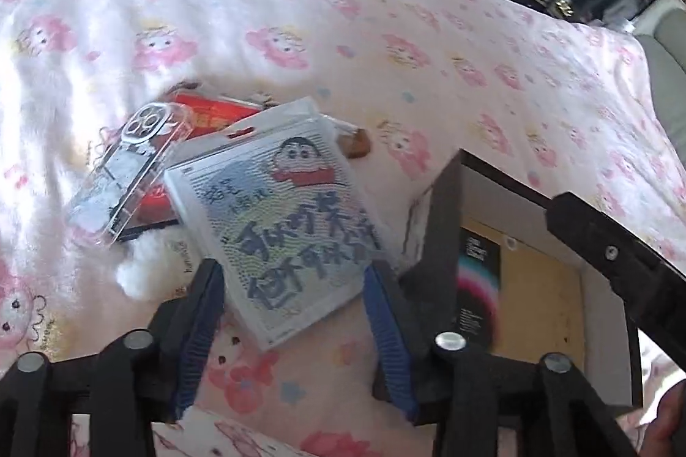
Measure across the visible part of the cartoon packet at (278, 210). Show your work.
True size ~ 18.5 cm
Opposite edges: (232, 132), (336, 307)
Apparent size = sqrt((336 - 232)**2 + (307 - 132)**2) = 204 px
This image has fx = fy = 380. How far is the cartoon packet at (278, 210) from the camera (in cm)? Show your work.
Distance from the camera = focal length * true size / apparent size = 380 * 18.5 / 204 = 34.5 cm
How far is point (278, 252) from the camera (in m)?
0.312
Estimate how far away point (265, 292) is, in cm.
29.4
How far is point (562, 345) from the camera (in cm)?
33.2
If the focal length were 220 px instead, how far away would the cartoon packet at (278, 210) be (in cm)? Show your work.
Distance from the camera = focal length * true size / apparent size = 220 * 18.5 / 204 = 20.0 cm
